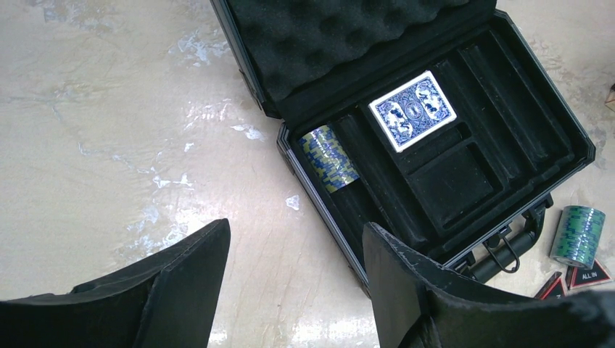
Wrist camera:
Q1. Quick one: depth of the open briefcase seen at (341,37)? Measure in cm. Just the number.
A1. 31.2

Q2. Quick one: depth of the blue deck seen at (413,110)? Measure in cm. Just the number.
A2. 36.4

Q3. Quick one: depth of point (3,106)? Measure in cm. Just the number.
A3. 33.1

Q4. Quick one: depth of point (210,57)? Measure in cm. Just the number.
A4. 36.9

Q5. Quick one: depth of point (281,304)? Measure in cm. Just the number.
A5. 34.1

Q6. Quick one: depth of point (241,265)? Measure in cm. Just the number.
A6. 34.1

